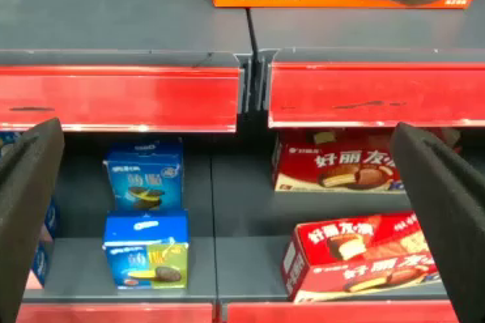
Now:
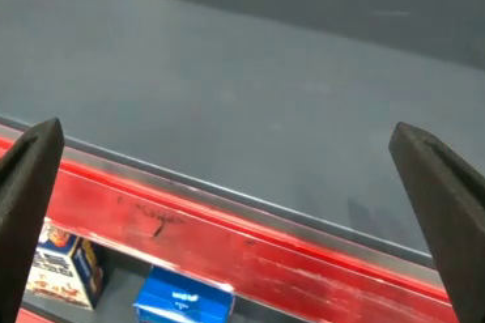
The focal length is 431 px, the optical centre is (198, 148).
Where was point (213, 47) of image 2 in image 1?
out of view
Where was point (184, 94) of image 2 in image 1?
out of view
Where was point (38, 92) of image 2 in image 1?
out of view
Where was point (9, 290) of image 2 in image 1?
on the gripper
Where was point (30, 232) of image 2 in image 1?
on the gripper
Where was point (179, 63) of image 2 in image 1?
out of view
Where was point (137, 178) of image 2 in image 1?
out of view
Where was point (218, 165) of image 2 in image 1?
out of view
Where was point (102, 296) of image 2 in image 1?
out of view
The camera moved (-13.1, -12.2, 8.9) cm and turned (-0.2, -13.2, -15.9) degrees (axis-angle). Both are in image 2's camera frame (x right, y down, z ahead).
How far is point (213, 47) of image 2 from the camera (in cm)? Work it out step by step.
Same point in image 1: out of view, so can't triangulate
Depth: about 25.6 cm
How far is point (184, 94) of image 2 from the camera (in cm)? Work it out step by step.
Same point in image 1: out of view, so can't triangulate
Depth: about 23.2 cm
